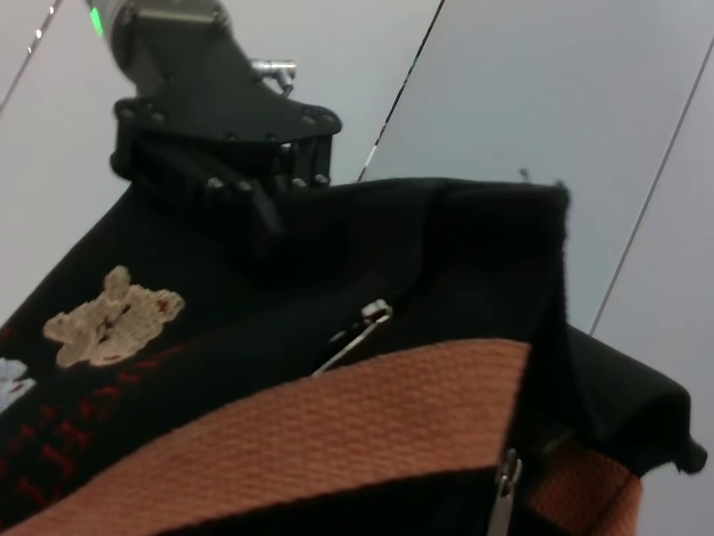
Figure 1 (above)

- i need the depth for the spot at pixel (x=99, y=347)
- 22.2 cm
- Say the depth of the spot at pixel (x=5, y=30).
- 66.3 cm
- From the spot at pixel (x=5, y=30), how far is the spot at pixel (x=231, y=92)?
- 50.7 cm
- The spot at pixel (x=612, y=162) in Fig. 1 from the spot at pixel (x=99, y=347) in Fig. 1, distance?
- 56.5 cm
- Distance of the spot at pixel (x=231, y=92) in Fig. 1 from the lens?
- 27.5 cm
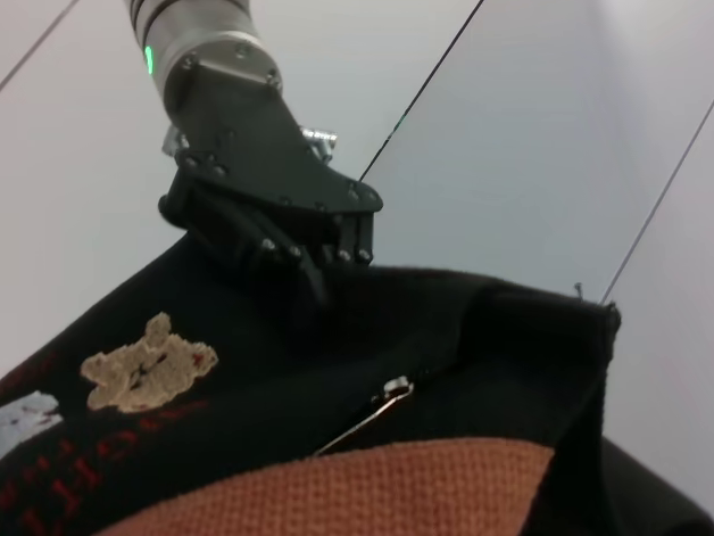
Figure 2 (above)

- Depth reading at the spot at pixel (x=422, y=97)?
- 97.8 cm
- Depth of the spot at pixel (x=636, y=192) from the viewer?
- 69.8 cm
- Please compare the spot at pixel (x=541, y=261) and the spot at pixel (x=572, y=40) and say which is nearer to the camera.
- the spot at pixel (x=541, y=261)
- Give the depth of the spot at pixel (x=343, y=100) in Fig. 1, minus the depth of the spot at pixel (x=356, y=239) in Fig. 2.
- 63.2 cm
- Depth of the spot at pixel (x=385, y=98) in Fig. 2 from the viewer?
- 96.1 cm
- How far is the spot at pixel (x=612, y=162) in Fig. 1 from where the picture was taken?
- 66.4 cm
